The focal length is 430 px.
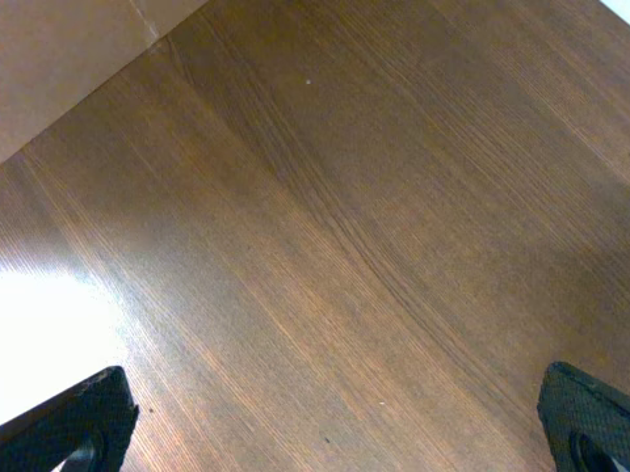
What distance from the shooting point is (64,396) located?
79mm

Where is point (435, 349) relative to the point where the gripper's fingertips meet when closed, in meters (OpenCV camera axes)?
(0.116, 0.081, 0.328)

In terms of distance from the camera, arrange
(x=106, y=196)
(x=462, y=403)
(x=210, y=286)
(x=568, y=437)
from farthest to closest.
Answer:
(x=106, y=196), (x=210, y=286), (x=462, y=403), (x=568, y=437)

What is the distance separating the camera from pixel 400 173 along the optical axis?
463 millimetres

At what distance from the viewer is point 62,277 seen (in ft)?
1.572

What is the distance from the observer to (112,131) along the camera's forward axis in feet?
1.668

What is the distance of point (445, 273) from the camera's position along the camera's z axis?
0.437 metres

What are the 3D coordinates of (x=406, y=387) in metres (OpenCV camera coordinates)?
(0.091, 0.151, 0.419)

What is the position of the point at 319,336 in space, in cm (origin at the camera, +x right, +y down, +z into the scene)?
(0.5, 10.3, 43.7)

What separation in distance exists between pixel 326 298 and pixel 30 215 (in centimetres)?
34.7

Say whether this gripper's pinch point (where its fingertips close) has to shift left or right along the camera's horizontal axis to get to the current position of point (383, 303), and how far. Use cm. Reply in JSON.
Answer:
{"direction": "right", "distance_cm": 6.7}

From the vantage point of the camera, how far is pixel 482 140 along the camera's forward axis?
0.460 metres

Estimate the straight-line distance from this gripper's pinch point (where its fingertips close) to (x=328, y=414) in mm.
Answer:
357

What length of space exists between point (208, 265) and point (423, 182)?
0.249 metres

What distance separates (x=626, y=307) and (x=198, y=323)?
0.440 metres

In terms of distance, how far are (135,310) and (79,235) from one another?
0.109m

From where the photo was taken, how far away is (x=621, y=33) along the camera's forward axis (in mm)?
469

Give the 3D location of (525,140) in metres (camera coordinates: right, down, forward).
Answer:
(0.233, -0.105, 0.455)

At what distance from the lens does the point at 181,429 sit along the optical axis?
1.424 ft

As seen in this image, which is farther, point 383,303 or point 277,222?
point 277,222

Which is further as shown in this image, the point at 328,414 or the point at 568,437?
the point at 328,414

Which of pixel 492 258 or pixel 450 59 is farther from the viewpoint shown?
pixel 450 59

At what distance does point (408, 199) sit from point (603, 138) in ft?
0.744

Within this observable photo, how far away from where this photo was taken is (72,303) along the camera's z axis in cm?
47.2

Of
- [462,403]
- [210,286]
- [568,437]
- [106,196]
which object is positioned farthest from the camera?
[106,196]

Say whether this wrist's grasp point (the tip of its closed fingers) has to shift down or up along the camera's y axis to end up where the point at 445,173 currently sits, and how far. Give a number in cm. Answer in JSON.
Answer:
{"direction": "up", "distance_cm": 10.2}
